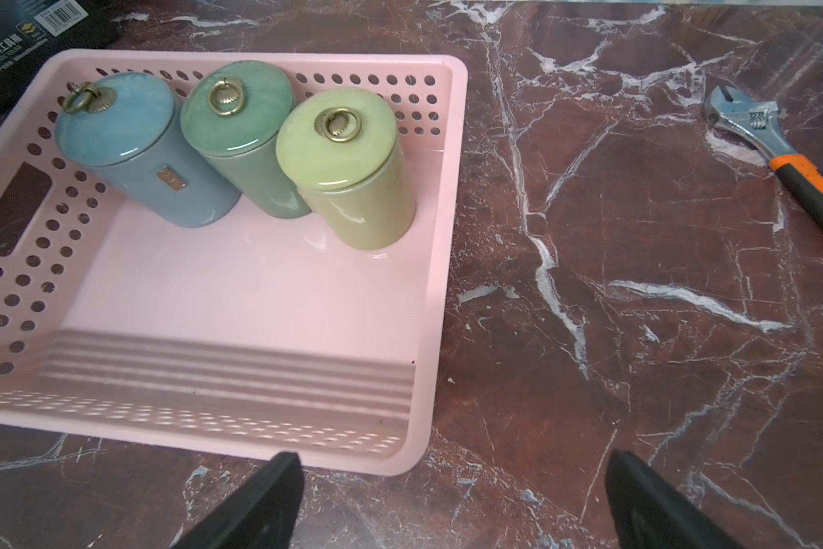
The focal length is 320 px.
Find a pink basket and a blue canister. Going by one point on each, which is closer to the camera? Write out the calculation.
Pink basket: at (238, 337), depth: about 26.0 cm
Blue canister: at (116, 133), depth: about 21.8 cm
Comparison: 21.8 < 26.0
Closer: blue canister
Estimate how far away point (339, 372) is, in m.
0.247
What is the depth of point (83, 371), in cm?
25.8
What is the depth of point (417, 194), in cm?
29.3
